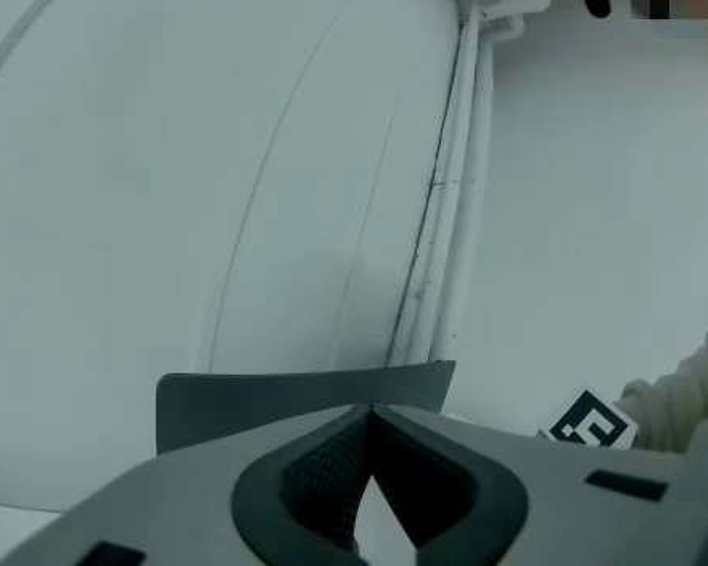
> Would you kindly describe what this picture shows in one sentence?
A wrist or hand-held camera looks past a grey gripper with dark jaws towards a dark grey panel, pale walls with white vertical pipes, and a black-and-white square marker beside a beige sleeve-like shape on the right.
> What depth does the camera see the white wall at (176, 126) at? Round it.
Roughly 28 centimeters
> Camera-to-dark grey panel at (255, 402) range? Round it.
Roughly 32 centimeters
> dist the surface at (557, 166) to the surface at (563, 163)? Round it.
Roughly 4 centimeters
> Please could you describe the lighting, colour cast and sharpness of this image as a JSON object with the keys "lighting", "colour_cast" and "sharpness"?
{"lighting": "dim and even", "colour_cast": "cool, greenish-grey", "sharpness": "slightly soft"}
> What's the length of the vector from the white wall at (176, 126) to the dark grey panel at (255, 402)? Round it.
Roughly 42 centimeters
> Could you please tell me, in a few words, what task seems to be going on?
Unclear; possibly handling a marker tag
